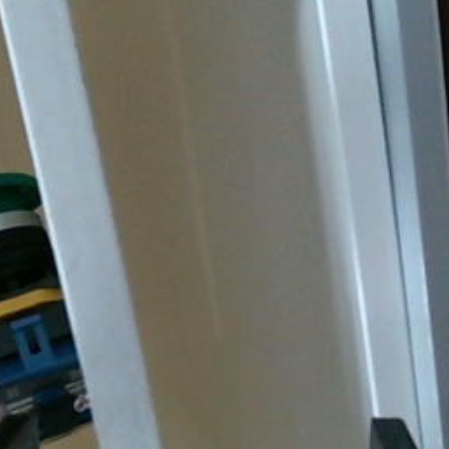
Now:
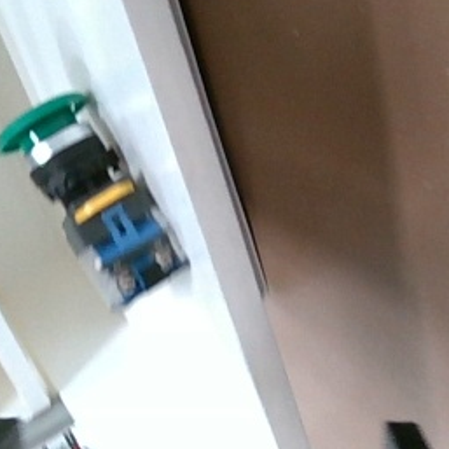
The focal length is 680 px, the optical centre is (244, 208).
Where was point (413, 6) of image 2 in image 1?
out of view
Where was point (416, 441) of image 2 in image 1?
on the gripper
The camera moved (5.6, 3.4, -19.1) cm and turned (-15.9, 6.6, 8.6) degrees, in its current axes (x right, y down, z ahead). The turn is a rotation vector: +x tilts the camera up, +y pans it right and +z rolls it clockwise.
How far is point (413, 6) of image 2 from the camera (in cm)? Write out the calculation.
Match in image 1: out of view, so can't triangulate
Depth by eye ≈ 20.6 cm
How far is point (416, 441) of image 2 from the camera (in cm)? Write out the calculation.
Match in image 1: it moves with the camera, so can't triangulate
Depth by eye ≈ 14.1 cm
